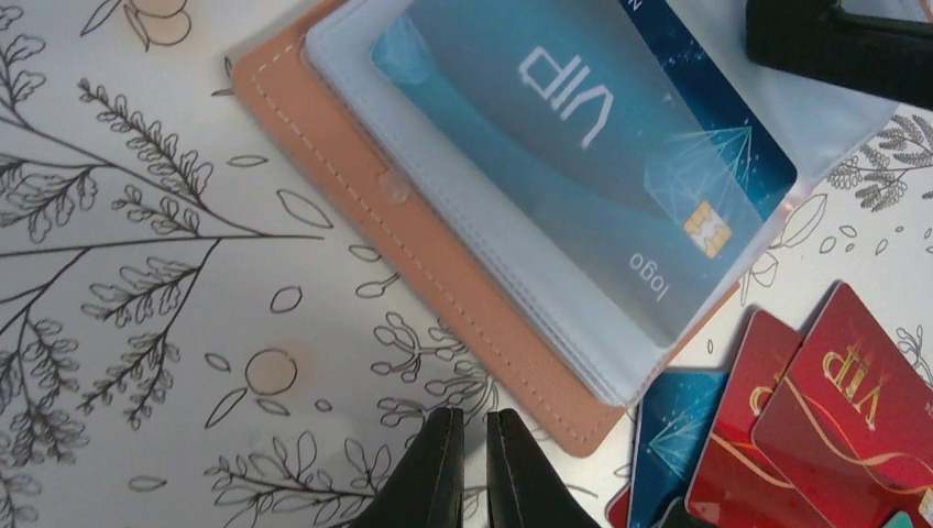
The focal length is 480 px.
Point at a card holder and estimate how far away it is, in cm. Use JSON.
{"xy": [303, 114], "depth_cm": 8.5}
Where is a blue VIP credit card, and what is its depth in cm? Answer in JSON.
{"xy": [574, 92], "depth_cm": 9.4}
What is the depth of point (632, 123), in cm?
9.7
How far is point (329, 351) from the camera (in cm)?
9.2
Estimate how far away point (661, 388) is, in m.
0.11
